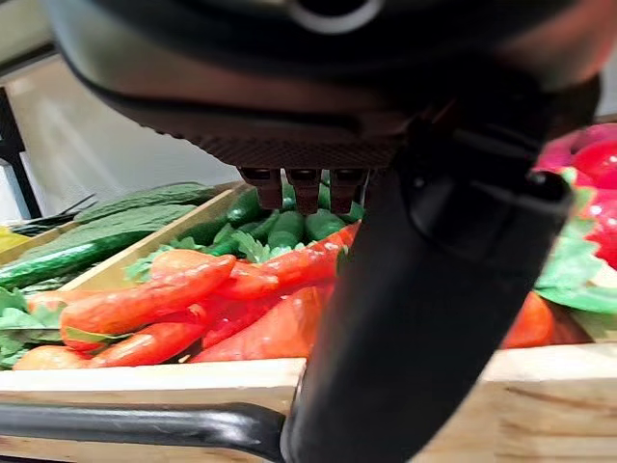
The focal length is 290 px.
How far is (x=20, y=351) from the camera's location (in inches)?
8.45

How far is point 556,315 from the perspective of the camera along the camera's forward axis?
13.4 centimetres

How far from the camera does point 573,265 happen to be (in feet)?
0.47

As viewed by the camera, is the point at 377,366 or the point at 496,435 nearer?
the point at 377,366

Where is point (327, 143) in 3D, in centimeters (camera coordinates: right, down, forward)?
(0.1, -2.4, 6.9)

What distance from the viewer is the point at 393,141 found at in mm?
65

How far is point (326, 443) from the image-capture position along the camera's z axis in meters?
0.08

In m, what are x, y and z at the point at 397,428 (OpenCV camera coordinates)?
(0.018, 0.045, 0.072)

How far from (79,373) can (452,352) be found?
0.20 meters

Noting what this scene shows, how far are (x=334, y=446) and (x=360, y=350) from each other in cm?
3.5

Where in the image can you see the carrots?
(174, 289)

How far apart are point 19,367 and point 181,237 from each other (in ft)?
0.70

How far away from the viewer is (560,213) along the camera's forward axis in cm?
5.3

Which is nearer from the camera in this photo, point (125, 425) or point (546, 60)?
point (546, 60)

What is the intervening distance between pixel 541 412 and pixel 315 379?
10.1 cm

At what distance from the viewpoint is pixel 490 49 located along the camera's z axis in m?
0.04

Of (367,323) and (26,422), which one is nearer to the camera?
(367,323)

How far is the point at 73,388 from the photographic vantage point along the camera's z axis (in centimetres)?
15.1
